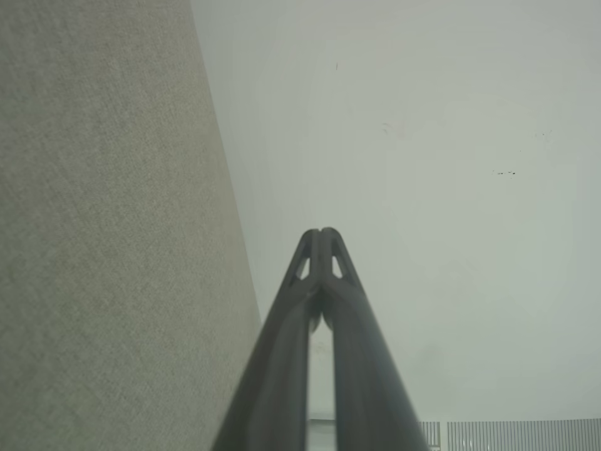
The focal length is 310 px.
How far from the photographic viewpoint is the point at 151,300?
0.238 metres

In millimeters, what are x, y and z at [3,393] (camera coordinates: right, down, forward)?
(-129, 73, 140)

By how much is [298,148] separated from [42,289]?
487 mm

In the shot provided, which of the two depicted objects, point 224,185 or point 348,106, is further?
point 348,106

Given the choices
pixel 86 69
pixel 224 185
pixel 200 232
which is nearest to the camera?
pixel 86 69

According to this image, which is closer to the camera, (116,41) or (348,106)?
(116,41)

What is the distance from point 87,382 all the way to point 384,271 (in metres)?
0.678

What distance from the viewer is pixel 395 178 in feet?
2.028

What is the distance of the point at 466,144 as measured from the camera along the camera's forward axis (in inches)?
22.25

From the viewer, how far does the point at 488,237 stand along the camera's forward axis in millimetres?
692

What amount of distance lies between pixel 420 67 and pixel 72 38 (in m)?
0.488

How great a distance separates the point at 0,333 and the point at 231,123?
0.495 m

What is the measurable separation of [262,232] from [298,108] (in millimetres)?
294

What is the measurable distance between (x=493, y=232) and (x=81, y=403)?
769mm

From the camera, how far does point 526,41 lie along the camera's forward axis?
452 millimetres

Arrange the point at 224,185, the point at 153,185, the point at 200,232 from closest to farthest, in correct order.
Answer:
the point at 153,185
the point at 200,232
the point at 224,185

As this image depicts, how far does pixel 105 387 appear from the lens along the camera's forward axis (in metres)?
0.196

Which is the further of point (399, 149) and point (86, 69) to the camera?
point (399, 149)

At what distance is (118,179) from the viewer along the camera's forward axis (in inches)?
8.03

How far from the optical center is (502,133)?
1.791ft

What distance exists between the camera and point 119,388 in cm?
20.8

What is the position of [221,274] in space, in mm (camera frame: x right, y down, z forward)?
(-93, 58, 376)

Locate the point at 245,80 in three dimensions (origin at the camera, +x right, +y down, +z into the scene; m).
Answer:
(-0.094, -0.248, 0.529)
